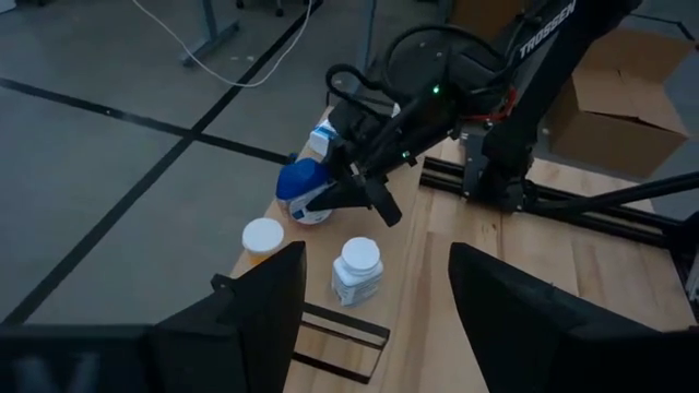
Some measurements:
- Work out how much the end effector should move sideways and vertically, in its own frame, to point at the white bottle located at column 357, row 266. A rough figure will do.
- 1 cm to the left, 13 cm down
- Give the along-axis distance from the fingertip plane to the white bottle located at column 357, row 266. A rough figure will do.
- Approximately 21 cm
